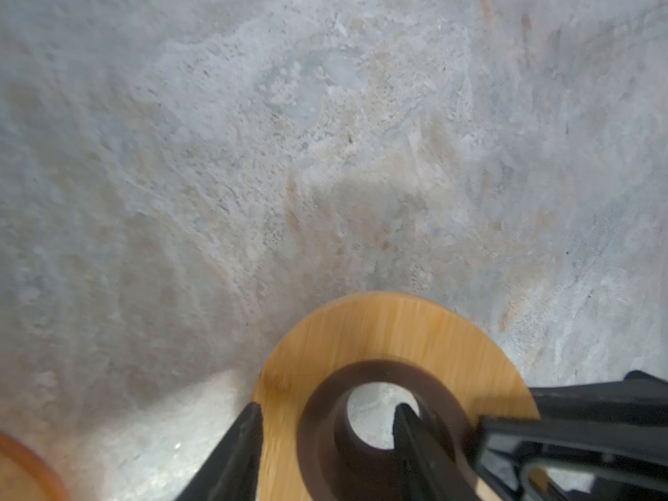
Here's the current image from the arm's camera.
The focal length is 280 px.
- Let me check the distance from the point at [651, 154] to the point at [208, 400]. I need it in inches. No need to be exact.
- about 18 in
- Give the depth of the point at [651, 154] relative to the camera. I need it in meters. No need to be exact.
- about 0.30 m
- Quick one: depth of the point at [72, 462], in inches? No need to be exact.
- about 4 in
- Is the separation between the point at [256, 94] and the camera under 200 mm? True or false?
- true
